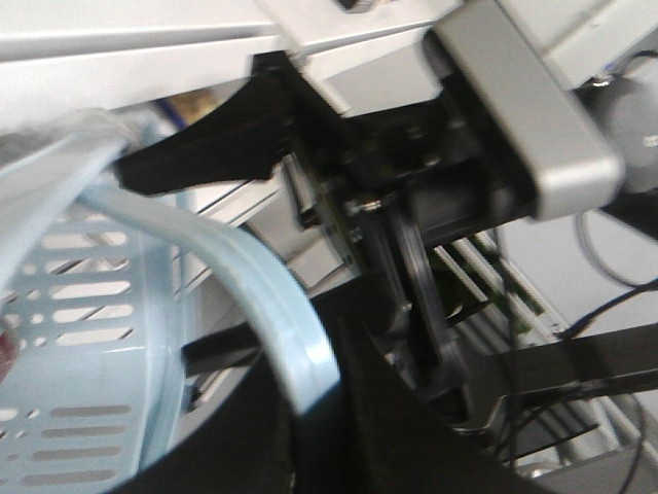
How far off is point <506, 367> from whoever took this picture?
That's 0.460 m.
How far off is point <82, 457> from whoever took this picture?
That's 0.292 m.
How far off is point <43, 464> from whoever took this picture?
That's 0.294 m.
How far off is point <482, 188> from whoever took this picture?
That's 0.230 m.
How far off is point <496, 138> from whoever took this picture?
That's 0.184 m.
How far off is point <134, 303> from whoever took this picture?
That's 0.303 m.
